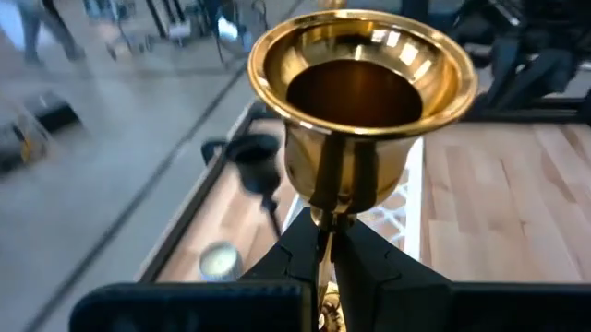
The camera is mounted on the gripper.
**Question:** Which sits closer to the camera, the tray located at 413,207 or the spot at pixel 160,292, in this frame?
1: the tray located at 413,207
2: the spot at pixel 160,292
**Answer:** 2

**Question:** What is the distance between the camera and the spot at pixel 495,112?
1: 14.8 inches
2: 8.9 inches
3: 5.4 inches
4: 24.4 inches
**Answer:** 4

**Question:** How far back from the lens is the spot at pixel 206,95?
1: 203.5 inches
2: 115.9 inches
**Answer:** 2

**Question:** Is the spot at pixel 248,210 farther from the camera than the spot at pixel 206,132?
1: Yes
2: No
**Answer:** 2

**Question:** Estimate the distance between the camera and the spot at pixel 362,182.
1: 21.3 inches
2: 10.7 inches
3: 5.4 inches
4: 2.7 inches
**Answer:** 4

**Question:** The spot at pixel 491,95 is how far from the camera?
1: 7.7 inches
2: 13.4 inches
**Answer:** 2

